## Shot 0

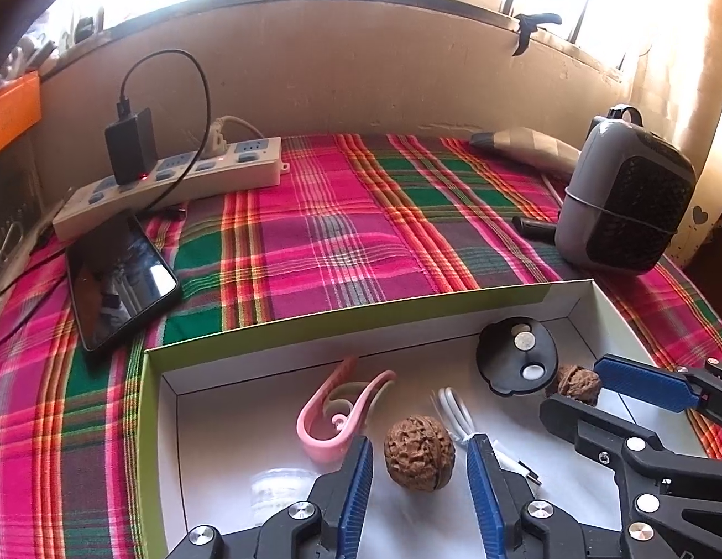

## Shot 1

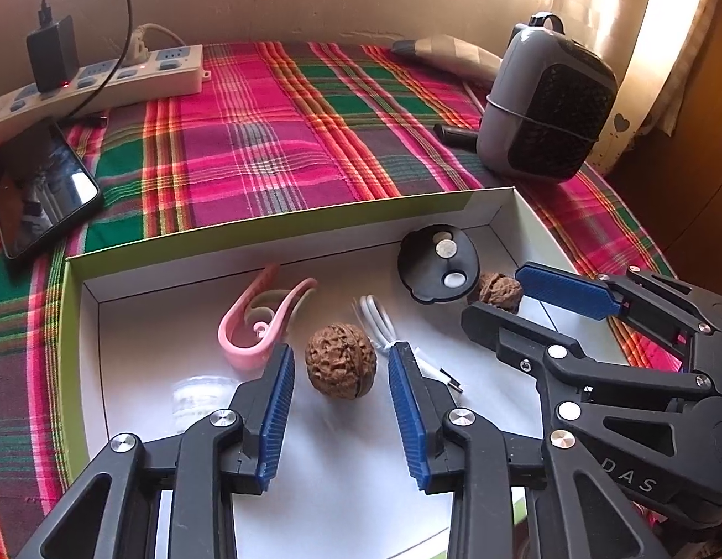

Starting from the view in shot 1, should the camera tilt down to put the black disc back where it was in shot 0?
no
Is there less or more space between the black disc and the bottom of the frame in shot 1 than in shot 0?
more
